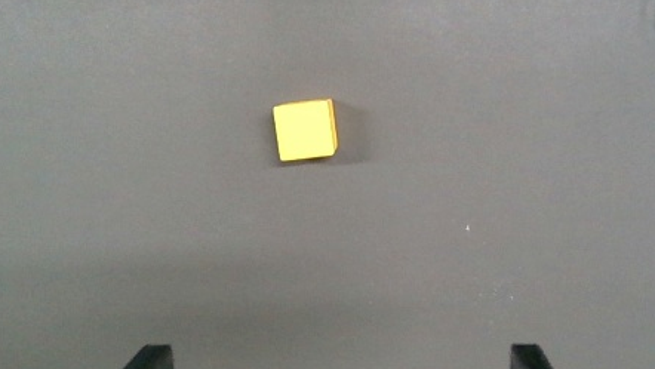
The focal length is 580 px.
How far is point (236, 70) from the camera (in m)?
0.558
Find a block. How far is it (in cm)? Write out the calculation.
Pixel: (307, 134)
Edges: (276, 134), (336, 125)
Size in pixels = √((336 − 276)² + (134 − 125)²) = 61 px
Real size ≈ 5.5 cm
Distance from the camera = focal length × real size / size in pixels = 580 × 5.5 / 61 = 52.3 cm
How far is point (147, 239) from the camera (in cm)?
58.1
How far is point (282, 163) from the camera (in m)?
0.570
